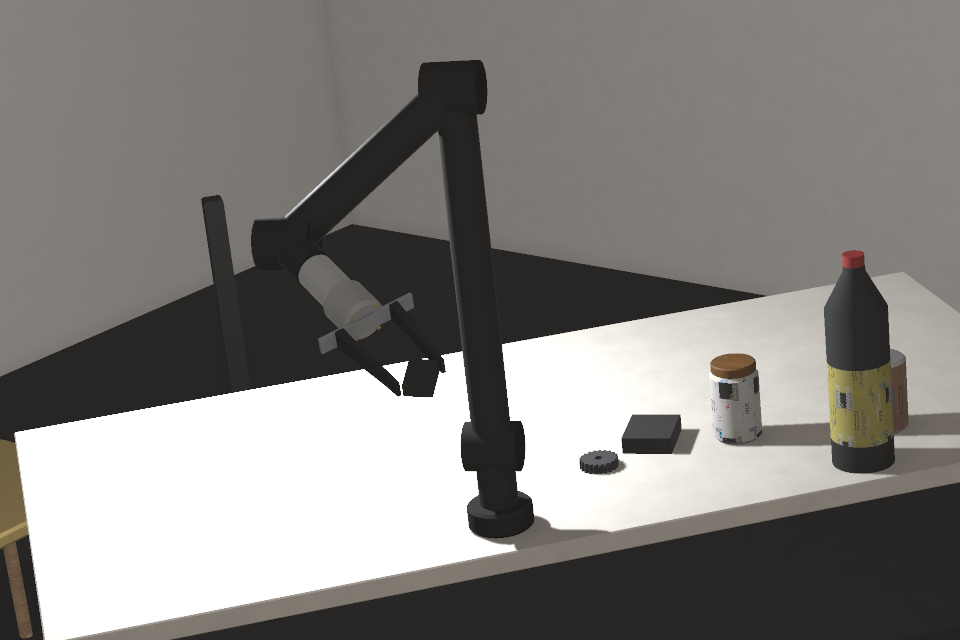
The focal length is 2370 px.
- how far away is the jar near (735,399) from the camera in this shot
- roughly 11 feet
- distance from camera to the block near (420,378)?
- roughly 9 feet
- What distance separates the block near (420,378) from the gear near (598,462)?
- roughly 2 feet
